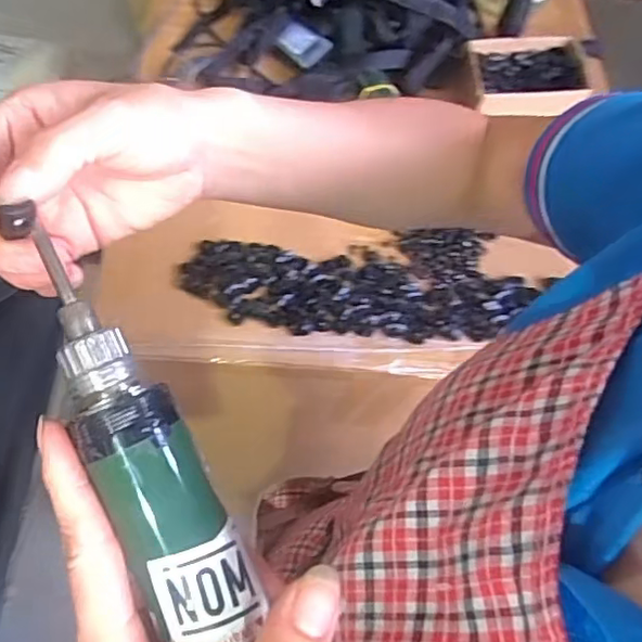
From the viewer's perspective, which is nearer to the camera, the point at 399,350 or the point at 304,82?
the point at 399,350

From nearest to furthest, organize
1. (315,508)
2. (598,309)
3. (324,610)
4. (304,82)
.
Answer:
(324,610), (598,309), (315,508), (304,82)

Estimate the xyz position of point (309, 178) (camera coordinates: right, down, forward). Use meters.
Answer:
(-0.008, -0.077, 0.367)

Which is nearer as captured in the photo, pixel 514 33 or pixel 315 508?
pixel 315 508

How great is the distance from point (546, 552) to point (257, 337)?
47.5cm

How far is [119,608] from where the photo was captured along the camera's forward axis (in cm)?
20.8

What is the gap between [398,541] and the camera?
248 millimetres

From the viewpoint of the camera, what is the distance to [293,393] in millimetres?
689

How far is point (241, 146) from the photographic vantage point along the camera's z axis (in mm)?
323

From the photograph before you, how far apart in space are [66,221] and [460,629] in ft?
0.752

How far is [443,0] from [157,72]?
0.359m

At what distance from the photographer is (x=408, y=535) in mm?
247

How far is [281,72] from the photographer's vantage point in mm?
881

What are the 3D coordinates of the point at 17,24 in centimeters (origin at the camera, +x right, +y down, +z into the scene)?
(-106.8, -104.1, 220.6)

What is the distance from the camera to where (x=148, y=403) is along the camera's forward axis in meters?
0.217

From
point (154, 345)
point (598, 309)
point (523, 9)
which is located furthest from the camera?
point (523, 9)

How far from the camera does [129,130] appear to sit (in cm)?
26.0

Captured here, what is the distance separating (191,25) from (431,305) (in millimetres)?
528

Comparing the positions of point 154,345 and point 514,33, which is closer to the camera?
point 154,345

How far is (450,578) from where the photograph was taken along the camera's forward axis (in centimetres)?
22.8

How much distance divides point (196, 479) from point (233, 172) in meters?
0.167

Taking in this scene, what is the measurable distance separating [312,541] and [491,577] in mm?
250

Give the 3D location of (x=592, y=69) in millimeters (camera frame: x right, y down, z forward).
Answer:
(324, -306, 886)
